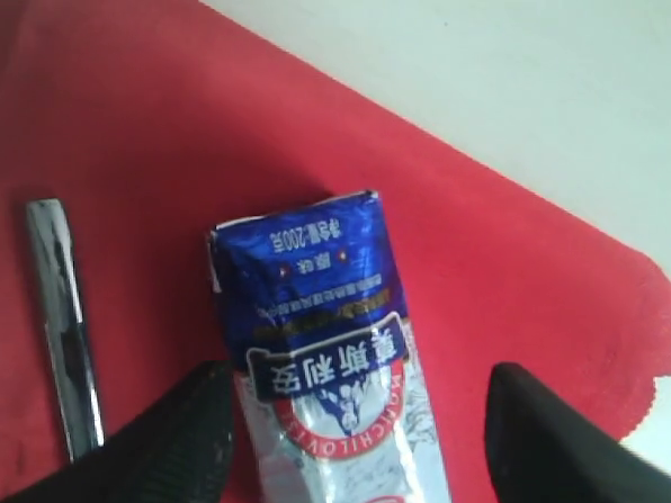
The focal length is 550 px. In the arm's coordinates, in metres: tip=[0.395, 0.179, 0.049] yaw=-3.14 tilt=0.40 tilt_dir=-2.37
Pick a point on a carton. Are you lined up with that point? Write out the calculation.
Carton: at (328, 339)
Going straight down, the gripper lands at: (332, 369)
Gap right in the picture ≈ -0.001 m
Gap up in the picture ≈ 0.007 m
Picture right, in the arm's axes = (cos(yaw), sin(yaw)) = (cos(-3.14), sin(-3.14)) = (-1.000, -0.002)
Picture up, in the arm's axes = (-sin(yaw), cos(yaw)) = (0.002, -1.000)
Move = gap right × picture right + gap up × picture up = -0.001 × (-1.000, -0.002) + 0.007 × (0.002, -1.000) = (0.001, -0.007) m
Target = tip + move = (0.395, 0.179) + (0.001, -0.007) = (0.396, 0.172) m
Length of the move = √(0.001² + (-0.007)²) = 0.007 m
Lined up (within 0.02 m)? 0.007 < 0.02, so yes
